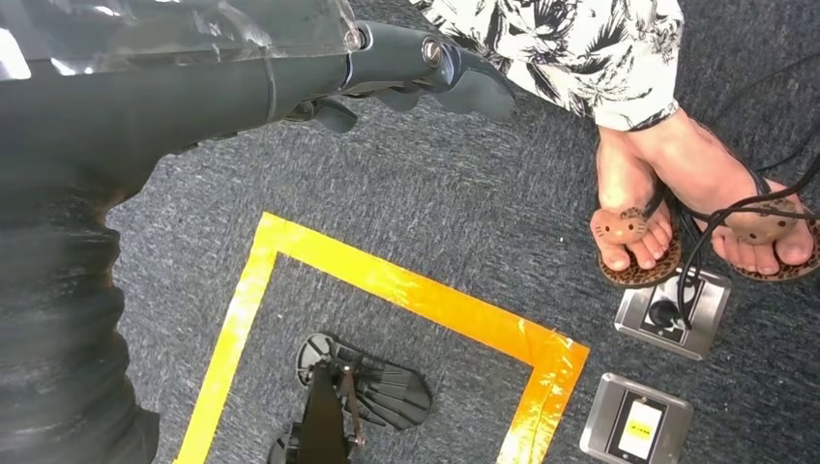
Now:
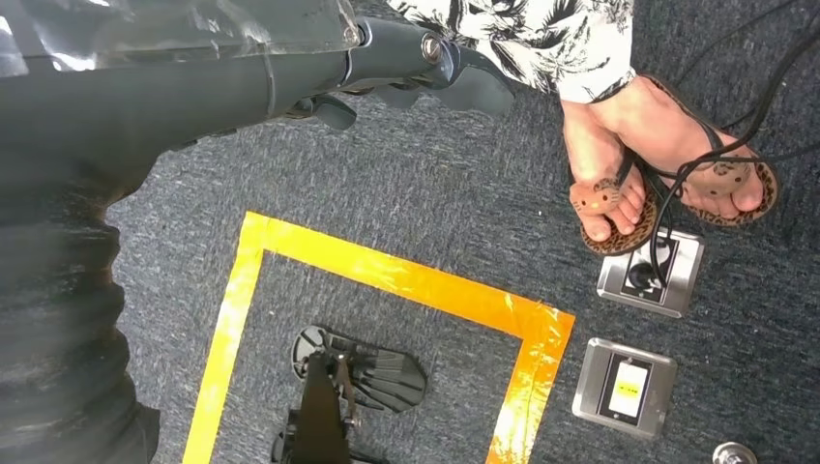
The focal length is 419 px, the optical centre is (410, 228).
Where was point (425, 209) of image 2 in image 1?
[444, 225]
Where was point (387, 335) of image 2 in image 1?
[394, 350]
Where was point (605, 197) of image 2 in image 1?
[631, 227]
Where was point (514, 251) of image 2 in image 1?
[532, 276]
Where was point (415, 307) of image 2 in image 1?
[426, 324]
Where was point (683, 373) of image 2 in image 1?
[699, 419]
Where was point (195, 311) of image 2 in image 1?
[204, 307]
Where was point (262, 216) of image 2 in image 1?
[279, 217]
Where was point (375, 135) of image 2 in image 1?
[399, 147]
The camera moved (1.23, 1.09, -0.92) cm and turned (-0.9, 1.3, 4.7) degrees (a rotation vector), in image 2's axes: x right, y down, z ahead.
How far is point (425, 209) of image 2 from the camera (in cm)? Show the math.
In image 1: (444, 225)
Lens distortion: small
With the camera's turn undone = (444, 225) rotated by (0.9, -1.3, -4.7) degrees = (434, 216)
Parallax in x = 434 − 425 = 9 px, too small to triangulate
Depth by eye ≈ 61.6 cm
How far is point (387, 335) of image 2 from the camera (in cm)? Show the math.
In image 1: (394, 350)
Lens distortion: small
With the camera's turn undone = (394, 350) rotated by (0.9, -1.3, -4.7) degrees = (394, 344)
Parallax in y = 344 − 335 = 9 px, too small to triangulate
Depth by eye ≈ 62.1 cm
